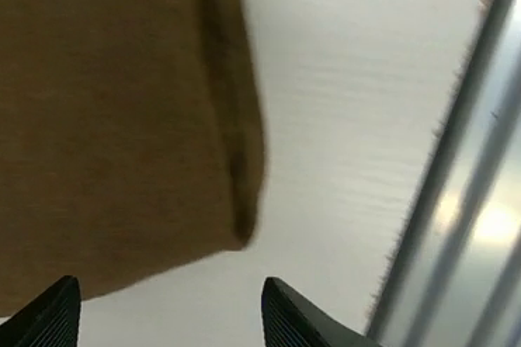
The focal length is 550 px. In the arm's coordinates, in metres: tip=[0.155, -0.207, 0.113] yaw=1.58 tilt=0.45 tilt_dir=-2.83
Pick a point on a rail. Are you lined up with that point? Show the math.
Rail: pixel (517, 165)
Spot straight below the gripper: (202, 176)
Offset right in the picture ≈ 0.132 m
Offset up in the picture ≈ 0.011 m
Picture right, in the arm's axes = (cos(yaw), sin(yaw)) = (cos(1.58), sin(1.58)) = (-0.009, 1.000)
Picture up, in the arm's axes = (-sin(yaw), cos(yaw)) = (-1.000, -0.009)
Move = offset right × picture right + offset up × picture up = 0.132 × (-0.009, 1.000) + 0.011 × (-1.000, -0.009) = (-0.012, 0.132) m
New position = tip + move = (0.155, -0.207) + (-0.012, 0.132) = (0.143, -0.075) m
Distance to move = √((-0.012)² + 0.132²) = 0.133 m
Lined up (within 0.02 m)? 0.133 ≥ 0.02, so no
